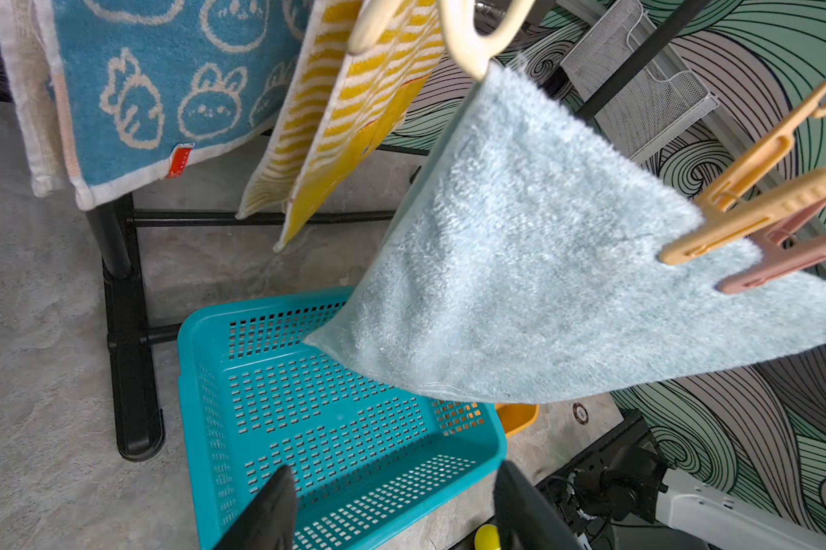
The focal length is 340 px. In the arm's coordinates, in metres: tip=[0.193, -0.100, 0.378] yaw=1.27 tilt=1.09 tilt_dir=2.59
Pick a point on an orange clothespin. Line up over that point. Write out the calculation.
Orange clothespin: pixel (752, 205)
Where the gripper would land: (254, 501)
Error right in the picture: about 0.120 m
Error up in the picture: about 0.085 m
Picture right, in the arm's axes = (cos(yaw), sin(yaw)) = (cos(1.27), sin(1.27)) = (0.296, 0.955)
Picture up, in the arm's axes = (-sin(yaw), cos(yaw)) = (-0.955, 0.296)
Move = error right * picture right + error up * picture up = 0.120 * (0.296, 0.955) + 0.085 * (-0.955, 0.296) = (-0.046, 0.140) m
Goal = tip + move = (0.193, -0.100) + (-0.046, 0.140) = (0.147, 0.040) m
Distance to move = sqrt((-0.046)^2 + 0.140^2) = 0.147 m
Lined up already (within 0.02 m)? 0.147 >= 0.02, so no
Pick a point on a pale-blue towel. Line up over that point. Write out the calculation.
Pale-blue towel: pixel (519, 267)
Where the gripper would land: (254, 501)
Error right in the picture: about 0.070 m
Error up in the picture: about 0.088 m
Picture right, in the arm's axes = (cos(yaw), sin(yaw)) = (cos(1.27), sin(1.27)) = (0.296, 0.955)
Picture up, in the arm's axes = (-sin(yaw), cos(yaw)) = (-0.955, 0.296)
Move = error right * picture right + error up * picture up = 0.070 * (0.296, 0.955) + 0.088 * (-0.955, 0.296) = (-0.063, 0.093) m
Goal = tip + move = (0.193, -0.100) + (-0.063, 0.093) = (0.130, -0.007) m
Distance to move = sqrt((-0.063)^2 + 0.093^2) = 0.112 m
Lined up already (within 0.02 m)? 0.112 >= 0.02, so no
